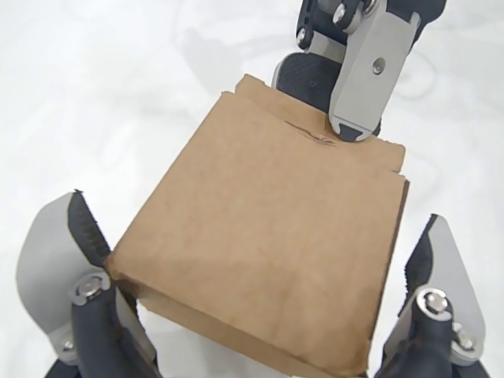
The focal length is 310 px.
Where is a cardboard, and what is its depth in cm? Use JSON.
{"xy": [262, 241], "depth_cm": 10.1}
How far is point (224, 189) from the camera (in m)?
0.108
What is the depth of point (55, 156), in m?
0.185
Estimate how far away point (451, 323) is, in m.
0.079
